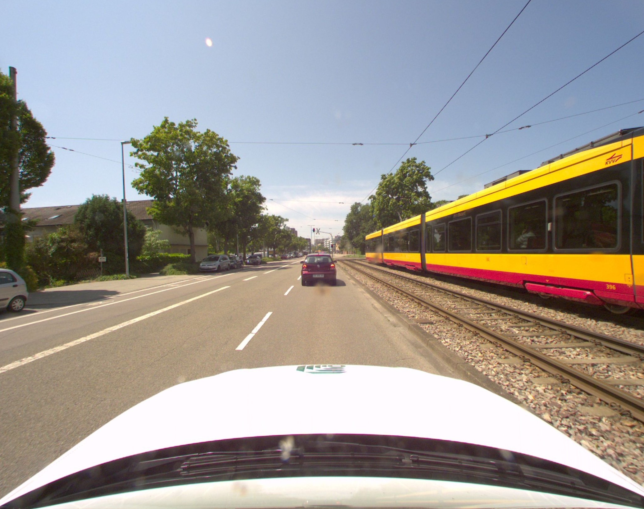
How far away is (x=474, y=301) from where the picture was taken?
8566mm

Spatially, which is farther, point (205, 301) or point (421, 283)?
point (421, 283)

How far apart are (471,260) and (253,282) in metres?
10.2

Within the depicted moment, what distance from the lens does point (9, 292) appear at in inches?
380

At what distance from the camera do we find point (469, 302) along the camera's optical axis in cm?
863

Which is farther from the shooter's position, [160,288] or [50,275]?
[50,275]

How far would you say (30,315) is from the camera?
9.51 meters

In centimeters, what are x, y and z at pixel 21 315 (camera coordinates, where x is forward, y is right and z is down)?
(983, -999, 199)

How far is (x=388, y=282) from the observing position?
14462mm

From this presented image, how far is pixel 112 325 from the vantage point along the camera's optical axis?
21.9 feet

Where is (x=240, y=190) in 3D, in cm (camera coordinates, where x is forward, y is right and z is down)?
(4127, -1135, -871)

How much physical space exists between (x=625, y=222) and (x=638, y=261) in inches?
38.7

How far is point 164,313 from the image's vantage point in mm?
7794

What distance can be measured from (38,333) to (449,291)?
1115 cm

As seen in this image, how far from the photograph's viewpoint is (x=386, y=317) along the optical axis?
7.05 meters

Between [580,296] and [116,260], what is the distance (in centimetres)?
2767

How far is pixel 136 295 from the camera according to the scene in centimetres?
1345

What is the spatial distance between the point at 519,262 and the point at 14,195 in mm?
21037

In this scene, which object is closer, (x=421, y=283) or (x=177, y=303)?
(x=177, y=303)

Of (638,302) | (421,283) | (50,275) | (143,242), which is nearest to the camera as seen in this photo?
(638,302)

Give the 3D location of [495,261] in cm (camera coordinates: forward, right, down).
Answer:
(932, 530, 22)

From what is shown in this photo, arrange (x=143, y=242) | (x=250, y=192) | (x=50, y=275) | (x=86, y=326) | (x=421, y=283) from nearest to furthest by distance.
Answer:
(x=86, y=326) < (x=421, y=283) < (x=50, y=275) < (x=143, y=242) < (x=250, y=192)

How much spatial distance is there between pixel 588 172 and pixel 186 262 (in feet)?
102
